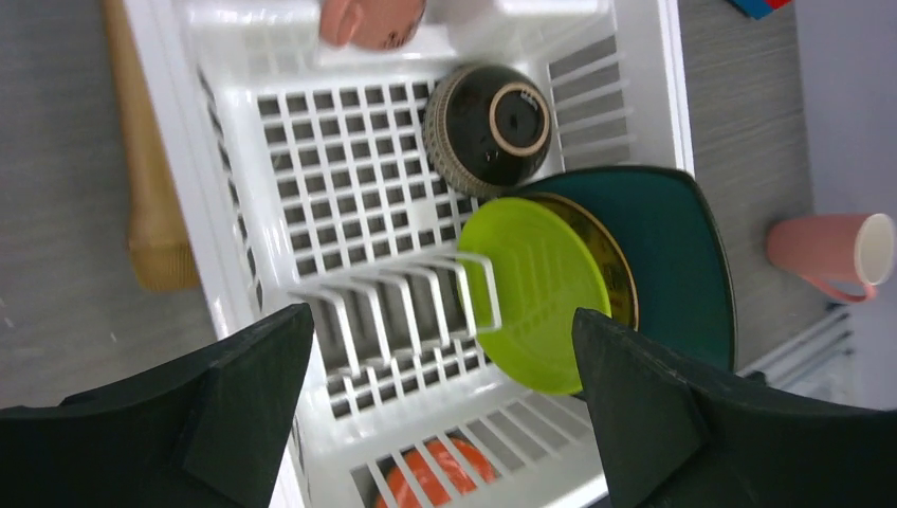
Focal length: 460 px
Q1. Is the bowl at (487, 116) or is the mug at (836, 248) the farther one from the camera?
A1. The mug.

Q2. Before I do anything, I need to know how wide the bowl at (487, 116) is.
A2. 9.9 cm.

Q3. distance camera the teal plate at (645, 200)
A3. 28.4 cm.

